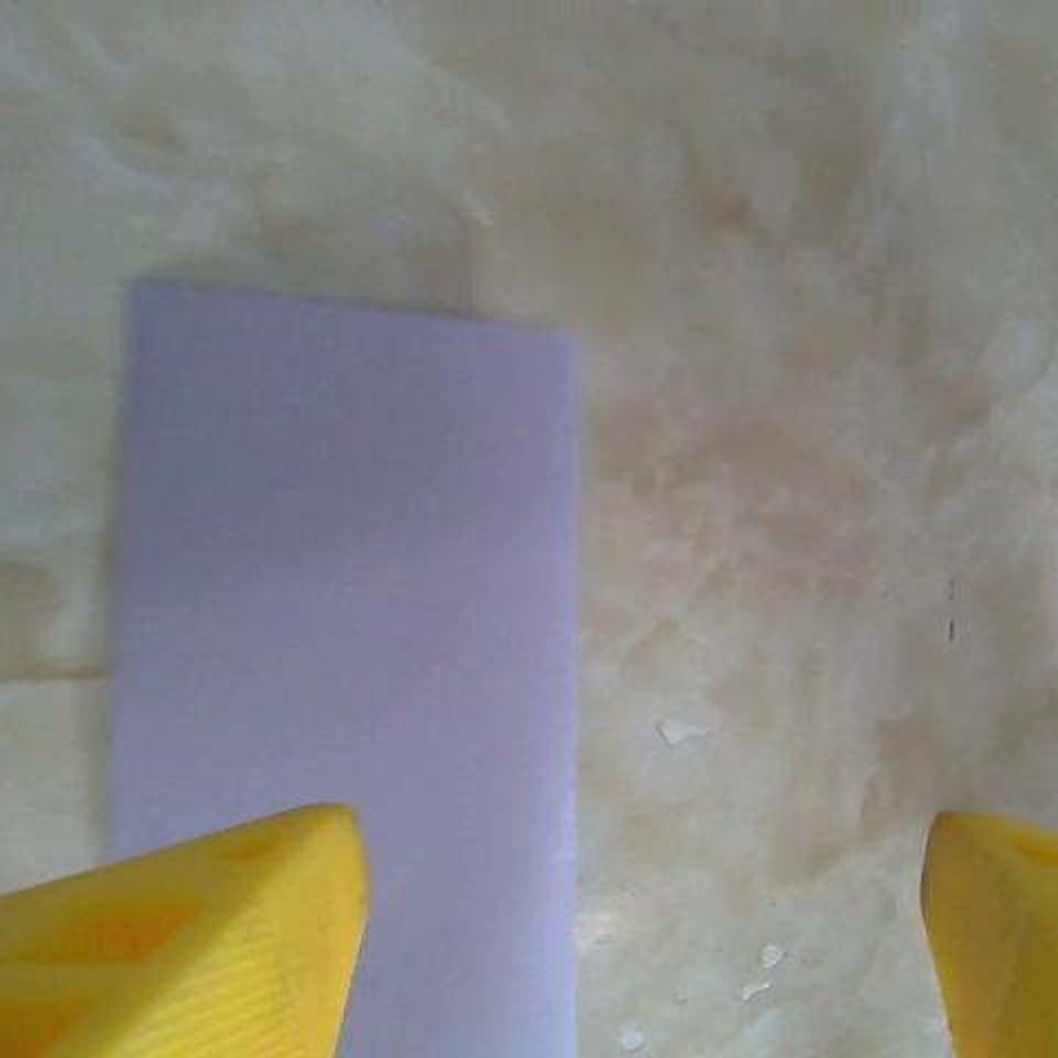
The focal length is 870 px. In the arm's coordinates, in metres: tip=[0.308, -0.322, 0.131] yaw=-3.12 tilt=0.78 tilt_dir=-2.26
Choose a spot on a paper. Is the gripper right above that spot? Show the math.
Paper: pixel (351, 479)
Spot straight below the gripper: (357, 738)
Error right in the image ≈ -0.004 m
Error up in the image ≈ 0.058 m
Image right, in the arm's axes = (cos(yaw), sin(yaw)) = (cos(-3.12), sin(-3.12)) = (-1.000, -0.022)
Image up, in the arm's axes = (-sin(yaw), cos(yaw)) = (0.022, -1.000)
Move = error right × image right + error up × image up = -0.004 × (-1.000, -0.022) + 0.058 × (0.022, -1.000) = (0.005, -0.058) m
New position = tip + move = (0.308, -0.322) + (0.005, -0.058) = (0.313, -0.380) m
Distance to move = √(0.005² + (-0.058)²) = 0.058 m
Lined up (within 0.02 m)? 0.058 ≥ 0.02, so no
